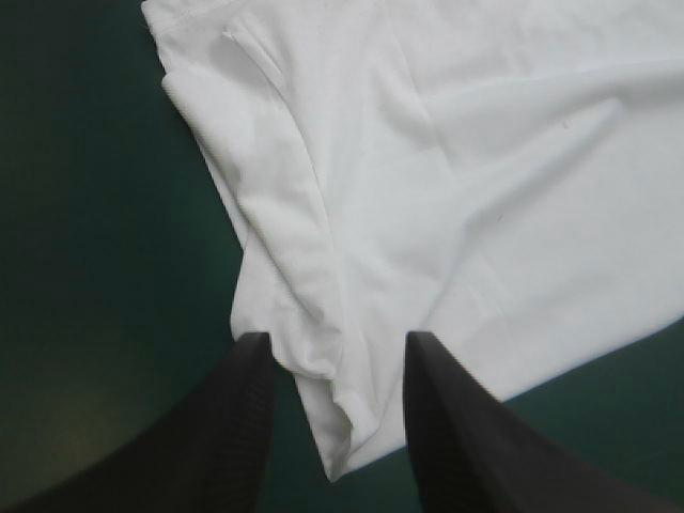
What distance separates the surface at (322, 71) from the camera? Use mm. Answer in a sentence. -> The estimated depth of the surface at (322, 71) from the camera is 335 mm.
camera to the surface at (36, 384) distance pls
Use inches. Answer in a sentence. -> The z-distance from the camera to the surface at (36, 384) is 11.7 in.
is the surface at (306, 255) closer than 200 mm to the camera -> No
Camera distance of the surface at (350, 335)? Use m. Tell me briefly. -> The surface at (350, 335) sits 0.305 m from the camera.
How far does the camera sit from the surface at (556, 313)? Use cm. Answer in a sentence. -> From where the picture was taken, the surface at (556, 313) is about 32.5 cm away.
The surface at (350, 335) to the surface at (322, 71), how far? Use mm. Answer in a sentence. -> The segment joining the surface at (350, 335) and the surface at (322, 71) has a length of 165 mm.
